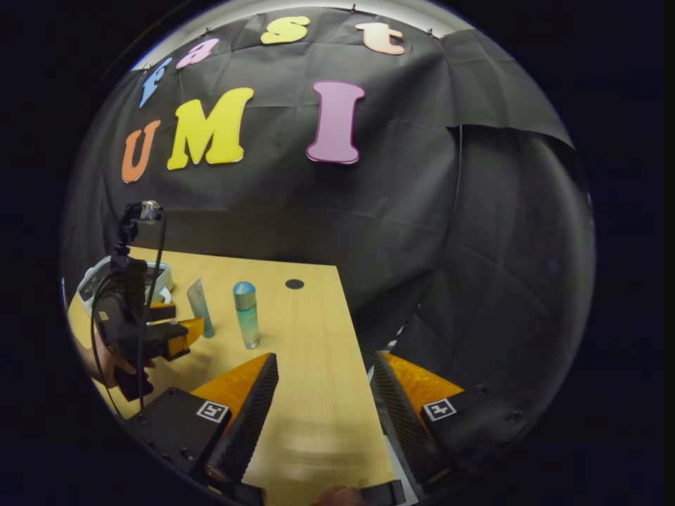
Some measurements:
what depth is pixel [410, 218] at -> 0.829 m
Along the camera's optical axis, how much farther is pixel [313, 225] than pixel [308, 308]? -> 0.204 m
Distance between pixel [156, 140] and pixel [338, 398] please -> 1.089 m
Let me know whether pixel [338, 398] is farther from the camera than 0.2 m. Return a boolean. -> true
Judging by depth only, is pixel [372, 128] nearer to the viewer than pixel [273, 251]? Return a boolean. -> true
Tell me the distance between the camera and pixel [156, 140]. -> 0.575 m
need distance pixel [372, 128] to pixel [313, 225] -> 0.439 m
